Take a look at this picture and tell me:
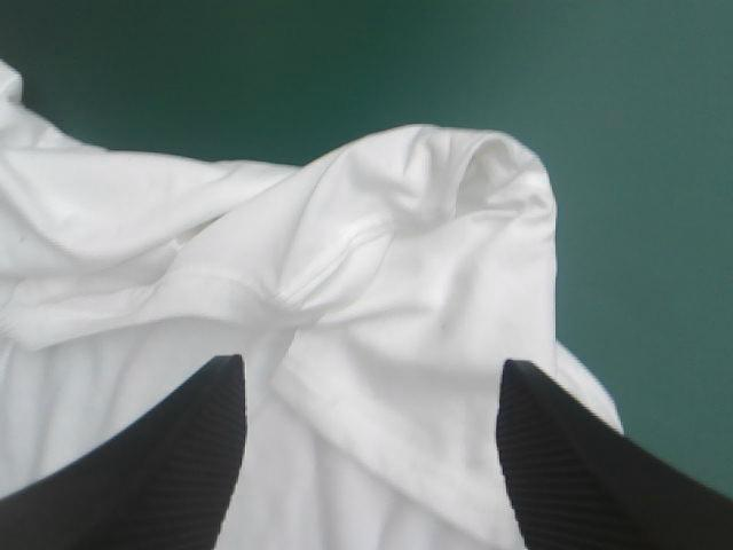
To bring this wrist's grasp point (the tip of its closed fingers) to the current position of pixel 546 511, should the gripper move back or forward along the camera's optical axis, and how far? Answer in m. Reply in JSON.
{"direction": "back", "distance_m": 0.028}

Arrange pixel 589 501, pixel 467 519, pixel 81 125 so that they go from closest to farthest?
1. pixel 589 501
2. pixel 467 519
3. pixel 81 125

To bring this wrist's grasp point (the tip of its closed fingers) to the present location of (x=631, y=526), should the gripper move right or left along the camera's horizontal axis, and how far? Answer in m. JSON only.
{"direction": "right", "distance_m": 0.029}

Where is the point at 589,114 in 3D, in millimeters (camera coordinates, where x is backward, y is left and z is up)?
(-293, -115, 69)

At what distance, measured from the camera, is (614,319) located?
28.1 centimetres

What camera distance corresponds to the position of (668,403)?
0.272 m

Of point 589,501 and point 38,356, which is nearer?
point 589,501

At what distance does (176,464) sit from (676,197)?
273mm

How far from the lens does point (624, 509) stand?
6.8 centimetres

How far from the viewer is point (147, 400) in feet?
0.990

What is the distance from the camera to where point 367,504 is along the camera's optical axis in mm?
286

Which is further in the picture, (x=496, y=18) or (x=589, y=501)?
(x=496, y=18)

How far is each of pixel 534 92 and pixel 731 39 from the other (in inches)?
3.80

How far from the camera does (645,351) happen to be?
0.908 ft

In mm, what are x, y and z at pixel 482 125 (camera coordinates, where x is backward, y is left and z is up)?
(-302, -62, 65)

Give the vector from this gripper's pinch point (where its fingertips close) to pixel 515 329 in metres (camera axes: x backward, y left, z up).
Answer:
(-0.147, -0.070, -0.006)

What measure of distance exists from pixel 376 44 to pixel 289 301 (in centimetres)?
15.2

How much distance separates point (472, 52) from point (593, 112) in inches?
2.81

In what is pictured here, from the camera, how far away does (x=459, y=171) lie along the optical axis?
0.918ft

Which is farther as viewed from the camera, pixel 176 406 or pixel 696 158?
pixel 696 158

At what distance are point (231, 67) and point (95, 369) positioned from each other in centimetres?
18.9

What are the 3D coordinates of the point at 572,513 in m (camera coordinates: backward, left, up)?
(-0.084, -0.030, -0.039)

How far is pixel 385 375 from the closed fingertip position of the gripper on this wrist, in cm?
16.4

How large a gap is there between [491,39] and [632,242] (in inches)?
5.10

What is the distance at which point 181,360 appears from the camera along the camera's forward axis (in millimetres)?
303

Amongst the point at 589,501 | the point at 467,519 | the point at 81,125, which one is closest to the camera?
the point at 589,501

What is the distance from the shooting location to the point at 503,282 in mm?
274
